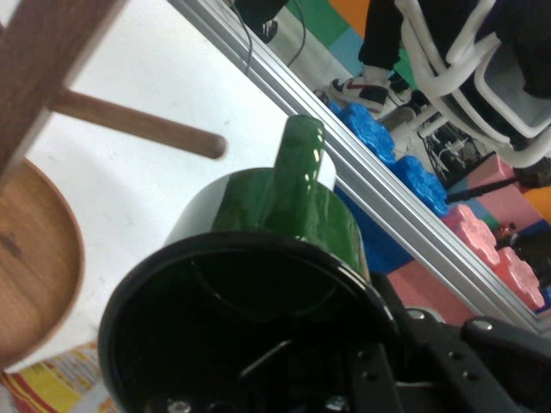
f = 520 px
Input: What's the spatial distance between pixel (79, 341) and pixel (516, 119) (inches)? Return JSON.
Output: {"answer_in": 58.4}
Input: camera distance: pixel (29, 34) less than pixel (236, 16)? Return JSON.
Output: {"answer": true}
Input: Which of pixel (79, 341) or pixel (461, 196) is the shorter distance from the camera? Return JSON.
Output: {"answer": "pixel (79, 341)"}
